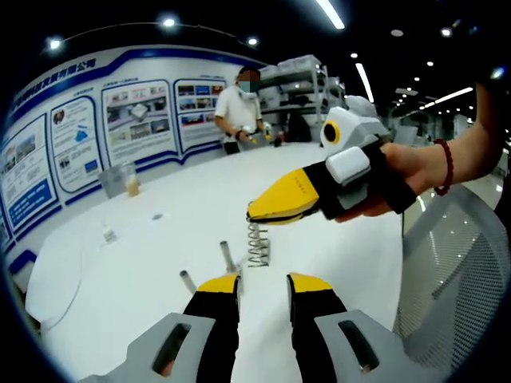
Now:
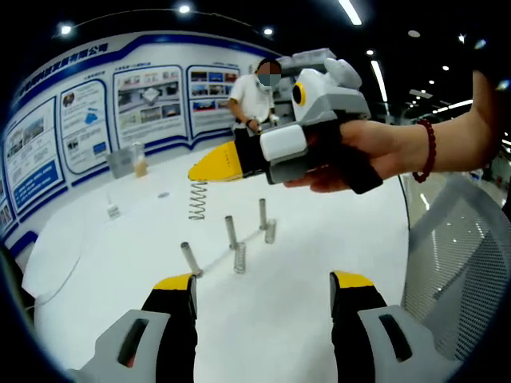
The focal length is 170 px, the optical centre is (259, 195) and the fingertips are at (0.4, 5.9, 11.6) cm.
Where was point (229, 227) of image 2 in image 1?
[225, 252]
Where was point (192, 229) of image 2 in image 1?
[189, 253]
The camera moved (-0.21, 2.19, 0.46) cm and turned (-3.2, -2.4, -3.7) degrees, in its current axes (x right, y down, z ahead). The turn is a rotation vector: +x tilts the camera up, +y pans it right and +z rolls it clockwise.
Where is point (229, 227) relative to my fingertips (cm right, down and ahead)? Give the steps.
Match in image 1: (225, 252)
Lens distortion: too large to triangulate
Depth by eye ~ 23.9 cm
Right of the camera ~ -4.4 cm
Down from the camera ~ 4.5 cm
Offset = (right, down, depth) - fingertips = (-4.4, 4.5, 23.9) - (0.4, 5.9, 11.6) = (-4.8, -1.4, 12.3) cm
Would closing now pinch that exact spot? no
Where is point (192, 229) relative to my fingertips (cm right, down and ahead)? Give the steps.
Match in image 1: (189, 253)
Lens distortion: small
Without the rotation = (189, 253) rotated by (3.2, 2.4, 3.7) degrees = (195, 238)
Shift in y = 238 - 229 = 9 px, too small to triangulate
Depth by eye ~ 30.8 cm
Right of the camera ~ -13.1 cm
Down from the camera ~ 6.6 cm
Offset = (right, down, depth) - fingertips = (-13.1, 6.6, 30.8) - (0.4, 5.9, 11.6) = (-13.5, 0.7, 19.2) cm
Would closing now pinch that exact spot? no
